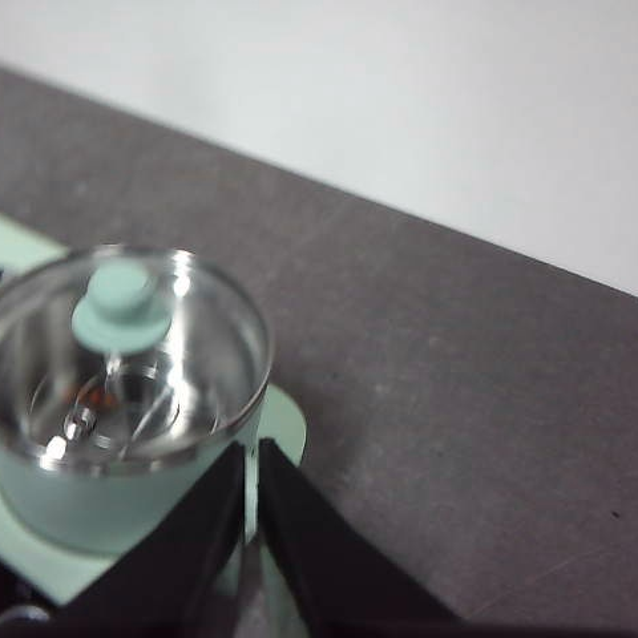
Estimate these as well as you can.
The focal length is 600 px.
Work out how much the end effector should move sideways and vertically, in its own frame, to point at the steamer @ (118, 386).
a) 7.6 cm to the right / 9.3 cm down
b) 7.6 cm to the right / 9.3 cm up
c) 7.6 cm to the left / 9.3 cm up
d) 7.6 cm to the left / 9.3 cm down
d
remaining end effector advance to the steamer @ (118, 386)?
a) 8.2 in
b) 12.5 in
a
